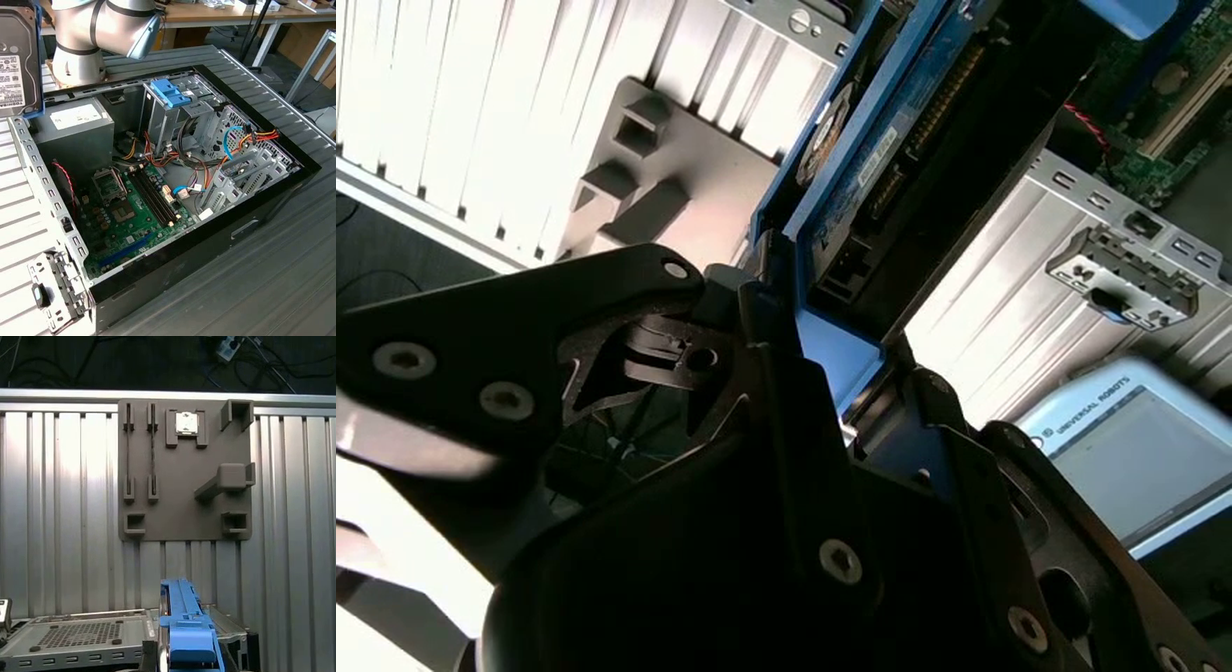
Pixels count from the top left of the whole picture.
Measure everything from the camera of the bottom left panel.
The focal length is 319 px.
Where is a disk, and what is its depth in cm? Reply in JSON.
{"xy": [186, 644], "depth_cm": 10.9}
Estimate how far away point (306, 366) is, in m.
1.39
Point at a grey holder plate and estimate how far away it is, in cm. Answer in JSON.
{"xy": [184, 469], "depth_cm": 48.7}
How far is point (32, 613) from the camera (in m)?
0.47
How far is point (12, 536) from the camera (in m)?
0.47
